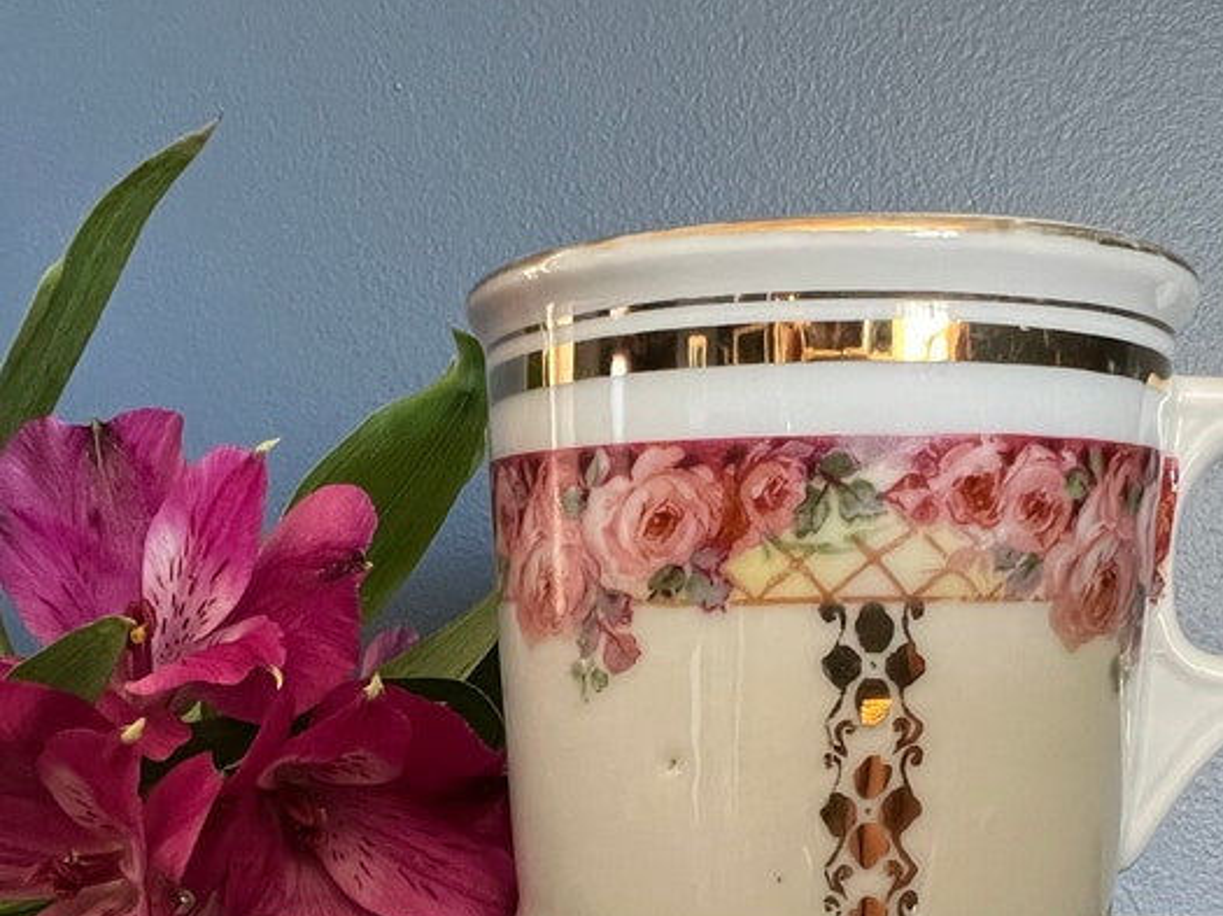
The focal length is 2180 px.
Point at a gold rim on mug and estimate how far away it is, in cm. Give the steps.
Pixel: (844, 227)
Opposite edges: (474, 290), (1186, 262)
Apparent span = sqrt((1186 - 474)^2 + (290 - 262)^2) = 713 px
Physical span ≈ 8.5 cm
Distance = focal length * physical span / apparent span = 2180 * 8.5 / 713 = 26.0 cm
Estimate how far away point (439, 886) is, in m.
0.317
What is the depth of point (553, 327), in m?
0.277
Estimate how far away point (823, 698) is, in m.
0.265
